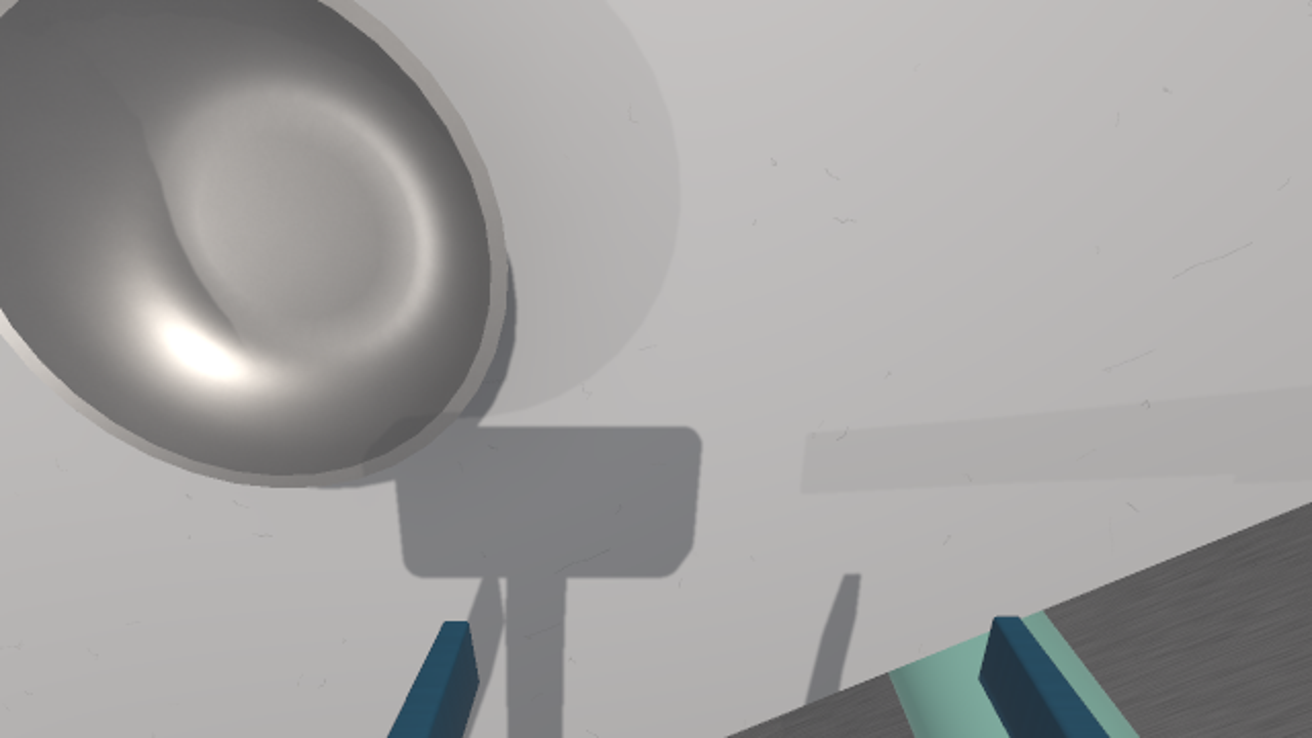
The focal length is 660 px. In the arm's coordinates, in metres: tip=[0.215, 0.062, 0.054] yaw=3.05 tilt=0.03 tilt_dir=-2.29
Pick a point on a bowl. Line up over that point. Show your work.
Bowl: pixel (242, 232)
Where the gripper would land: (704, 483)
Error right in the picture ≈ -0.095 m
Error up in the picture ≈ 0.065 m
Picture right, in the arm's axes = (cos(yaw), sin(yaw)) = (cos(3.05), sin(3.05)) = (-0.996, 0.091)
Picture up, in the arm's axes = (-sin(yaw), cos(yaw)) = (-0.091, -0.996)
Move = error right × picture right + error up × picture up = -0.095 × (-0.996, 0.091) + 0.065 × (-0.091, -0.996) = (0.089, -0.073) m
Goal = tip + move = (0.215, 0.062) + (0.089, -0.073) = (0.304, -0.011) m
Distance to move = √(0.089² + (-0.073)²) = 0.115 m
Already lined up (within 0.02 m)? 0.115 ≥ 0.02, so no
